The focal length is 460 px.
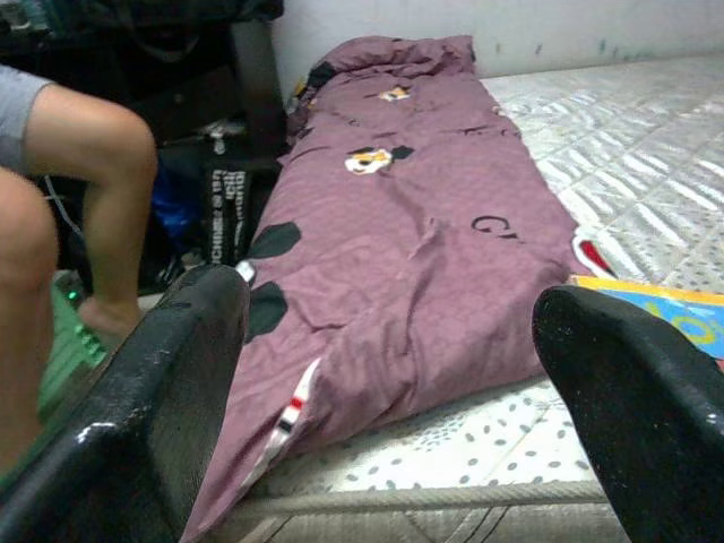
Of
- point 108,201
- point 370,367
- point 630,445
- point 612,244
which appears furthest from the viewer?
point 108,201

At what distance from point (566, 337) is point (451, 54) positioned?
1.373 meters

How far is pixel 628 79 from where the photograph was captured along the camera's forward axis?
1197 mm

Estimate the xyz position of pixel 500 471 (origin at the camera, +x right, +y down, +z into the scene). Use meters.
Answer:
(0.094, 0.136, 0.310)

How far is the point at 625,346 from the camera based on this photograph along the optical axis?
0.071 metres

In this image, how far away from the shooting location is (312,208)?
65.6cm

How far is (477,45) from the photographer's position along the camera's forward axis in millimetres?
1370

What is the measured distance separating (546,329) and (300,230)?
52.4 centimetres

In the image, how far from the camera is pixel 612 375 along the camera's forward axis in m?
0.074

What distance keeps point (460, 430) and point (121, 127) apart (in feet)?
2.356

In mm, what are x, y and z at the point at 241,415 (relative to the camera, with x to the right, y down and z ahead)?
(-84, 100, 317)

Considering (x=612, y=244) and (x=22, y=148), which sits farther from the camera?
(x=22, y=148)

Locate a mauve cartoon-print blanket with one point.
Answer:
(419, 238)

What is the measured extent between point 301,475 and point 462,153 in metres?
0.602

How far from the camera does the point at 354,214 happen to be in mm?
617

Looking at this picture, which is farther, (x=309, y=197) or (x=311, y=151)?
(x=311, y=151)

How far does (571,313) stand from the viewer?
0.087 m

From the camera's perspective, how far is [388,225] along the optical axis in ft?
1.874
